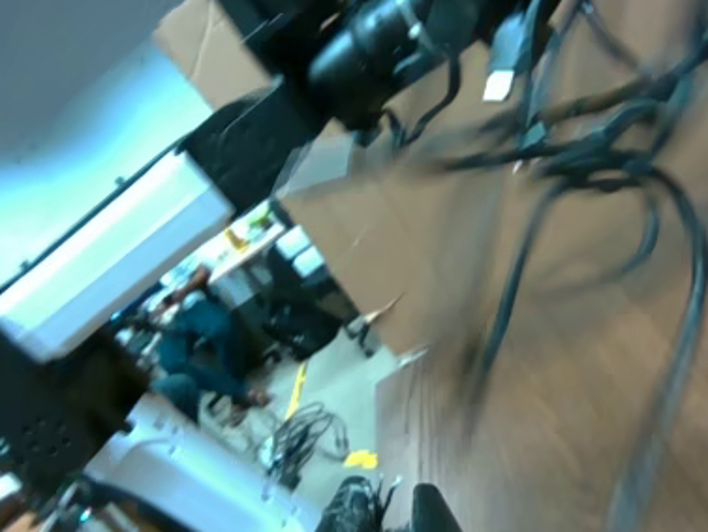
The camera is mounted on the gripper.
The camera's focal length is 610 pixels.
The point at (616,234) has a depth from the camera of 981 millimetres.
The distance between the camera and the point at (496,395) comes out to 825 millimetres.
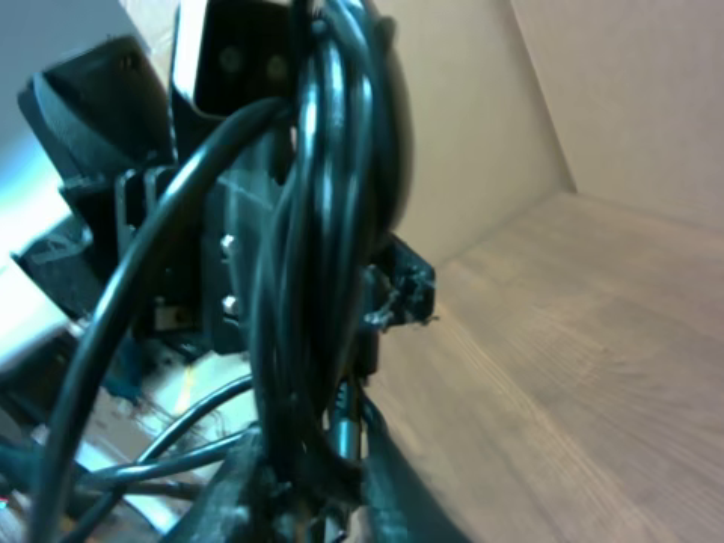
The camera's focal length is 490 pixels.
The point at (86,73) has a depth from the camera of 207 millimetres.
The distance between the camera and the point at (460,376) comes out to 766 millimetres.
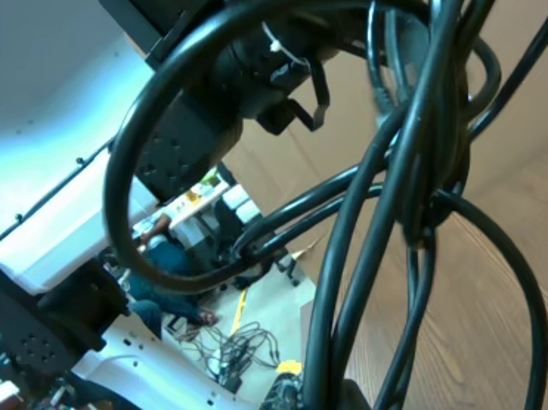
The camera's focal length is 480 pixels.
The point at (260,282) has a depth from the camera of 3776 millimetres.
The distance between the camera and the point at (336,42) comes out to 234 millimetres.
